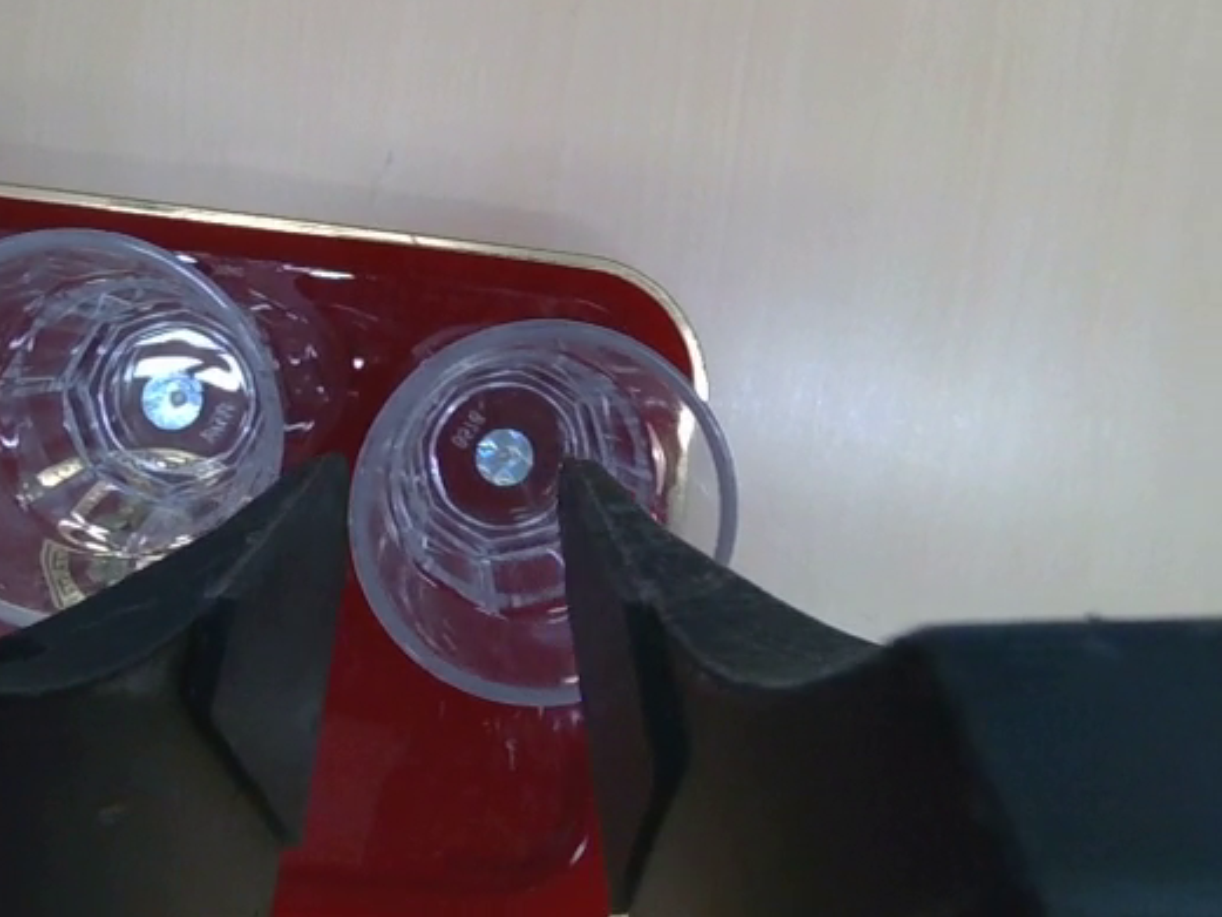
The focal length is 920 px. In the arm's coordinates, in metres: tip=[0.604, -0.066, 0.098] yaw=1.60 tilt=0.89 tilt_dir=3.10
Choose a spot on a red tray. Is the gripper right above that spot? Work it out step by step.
Red tray: pixel (451, 814)
Going straight down, the gripper lands at: (436, 445)
Error right in the picture ≈ 0.003 m
Error up in the picture ≈ -0.091 m
Picture right, in the arm's axes = (cos(yaw), sin(yaw)) = (cos(1.60), sin(1.60)) = (-0.029, 1.000)
Picture up, in the arm's axes = (-sin(yaw), cos(yaw)) = (-1.000, -0.029)
Move = error right * picture right + error up * picture up = 0.003 * (-0.029, 1.000) + (-0.091) * (-1.000, -0.029) = (0.091, 0.006) m
New position = tip + move = (0.604, -0.066) + (0.091, 0.006) = (0.695, -0.060) m
Length of the move = sqrt(0.091^2 + 0.006^2) = 0.091 m
Lined up (within 0.02 m)? 0.091 >= 0.02, so no
